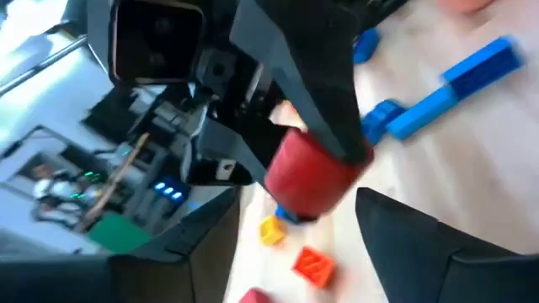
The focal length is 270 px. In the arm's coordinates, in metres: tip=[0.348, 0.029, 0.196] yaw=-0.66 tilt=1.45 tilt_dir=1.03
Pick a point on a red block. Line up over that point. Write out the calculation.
Red block: at (309, 179)
Where the gripper would land: (297, 201)
Offset right in the image: about 0.012 m
Offset up in the image: about -0.003 m
Image right, in the arm's axes = (cos(yaw), sin(yaw)) = (cos(-0.66), sin(-0.66)) = (0.790, -0.613)
Image up, in the arm's axes = (-sin(yaw), cos(yaw)) = (0.613, 0.790)
Move = offset right * image right + offset up * image up = 0.012 * (0.790, -0.613) + (-0.003) * (0.613, 0.790) = (0.008, -0.010) m
Goal = tip + move = (0.348, 0.029) + (0.008, -0.010) = (0.356, 0.019) m
Distance to move = sqrt(0.008^2 + (-0.010)^2) = 0.013 m
Lined up before moving (within 0.02 m)? 0.013 < 0.02, so yes
